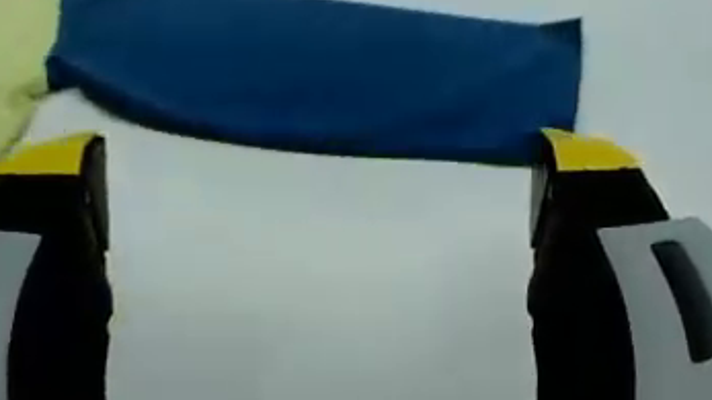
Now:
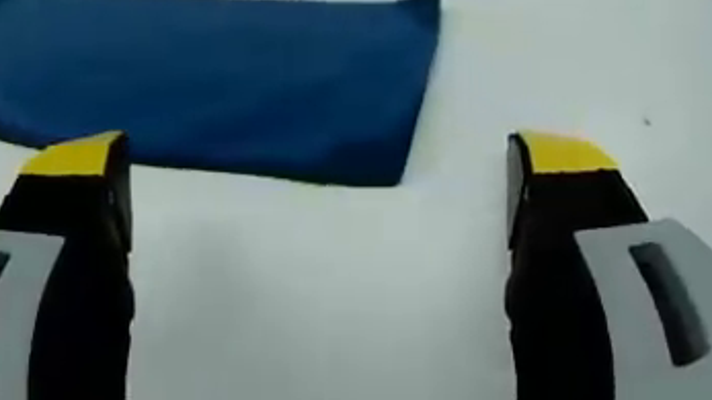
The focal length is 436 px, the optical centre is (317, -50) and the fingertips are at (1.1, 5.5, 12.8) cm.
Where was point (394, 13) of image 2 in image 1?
[541, 35]
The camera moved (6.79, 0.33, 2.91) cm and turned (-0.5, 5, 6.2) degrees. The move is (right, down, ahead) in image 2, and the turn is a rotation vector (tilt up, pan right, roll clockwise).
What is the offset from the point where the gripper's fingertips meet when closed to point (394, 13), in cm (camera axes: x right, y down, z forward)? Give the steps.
In image 1: (541, 35)
Lens distortion: too large to triangulate
Depth ≈ 18.4 cm
Right of the camera = (x - centre x) * depth / focal length = (394 - 317) * 18.4 / 436 = 3.2 cm
Down from the camera = (y - centre y) * depth / focal length = (13 - (-50)) * 18.4 / 436 = 2.7 cm
From the fingertips = (right, down, depth) - fingertips = (3.2, 2.7, 18.4) - (1.1, 5.5, 12.8) = (2.1, -2.8, 5.6) cm
Between the fingers? no
